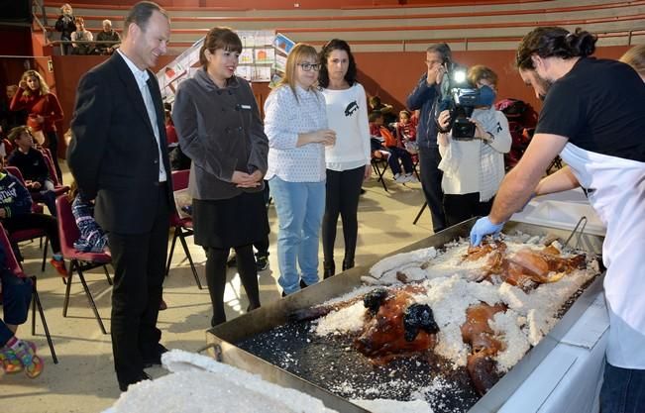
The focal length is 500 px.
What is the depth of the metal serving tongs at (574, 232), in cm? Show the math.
Edge pixels: (586, 216), (565, 246)
Physical size ~ 18.9 cm
Size in the image = sqrt((586 - 565)**2 + (246 - 216)**2) = 37 px
Depth = focal length * physical size / size in the image = 500 * 18.9 / 37 = 255.4 cm
